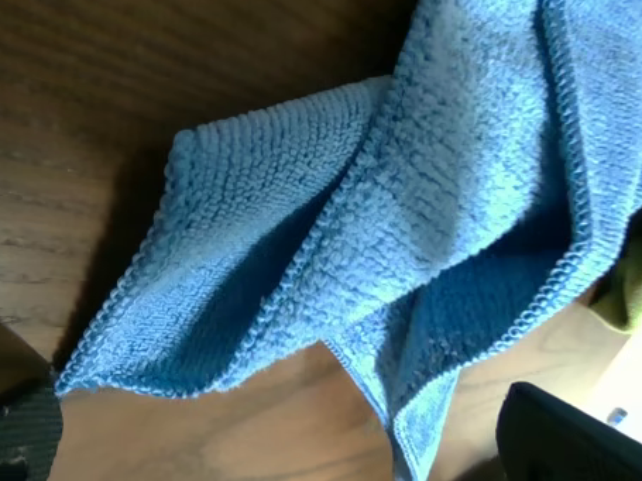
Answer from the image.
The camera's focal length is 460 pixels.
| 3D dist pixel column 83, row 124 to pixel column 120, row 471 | 98 mm |
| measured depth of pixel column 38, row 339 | 85 mm |
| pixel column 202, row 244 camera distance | 87 mm |
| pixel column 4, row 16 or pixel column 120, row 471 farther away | pixel column 120, row 471 |
